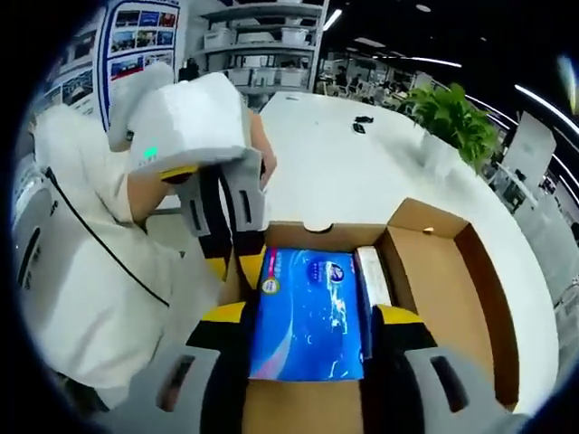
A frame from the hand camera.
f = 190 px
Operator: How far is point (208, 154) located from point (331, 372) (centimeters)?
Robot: Approximately 17.7cm.
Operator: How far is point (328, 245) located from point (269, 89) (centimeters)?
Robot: Approximately 227.0cm.
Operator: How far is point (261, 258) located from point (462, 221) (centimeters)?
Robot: Approximately 27.0cm.
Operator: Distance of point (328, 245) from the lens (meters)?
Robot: Around 0.202m.
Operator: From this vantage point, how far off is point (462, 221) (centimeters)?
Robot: It's about 20.5cm away.
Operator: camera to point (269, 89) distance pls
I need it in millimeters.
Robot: It's 1807mm away.
